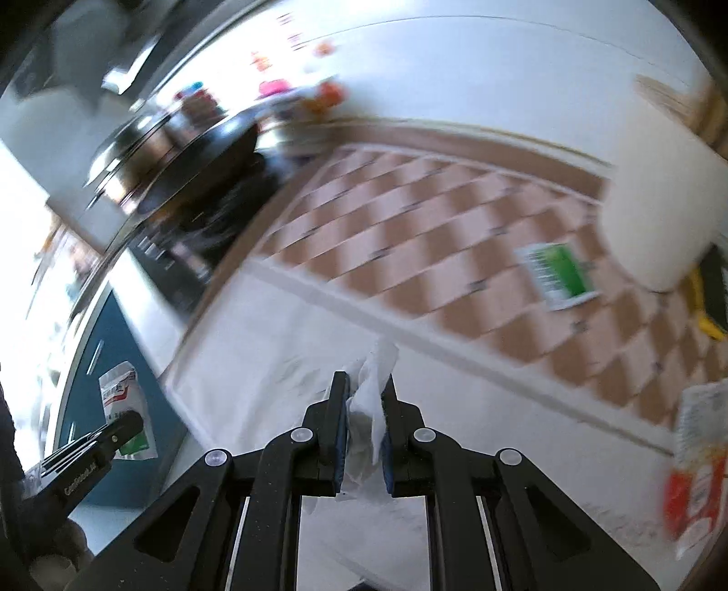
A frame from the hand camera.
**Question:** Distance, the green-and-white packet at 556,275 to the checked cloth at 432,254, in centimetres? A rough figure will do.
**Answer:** 14

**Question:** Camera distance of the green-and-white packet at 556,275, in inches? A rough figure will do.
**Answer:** 10

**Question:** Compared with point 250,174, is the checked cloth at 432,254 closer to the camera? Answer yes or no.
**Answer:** yes

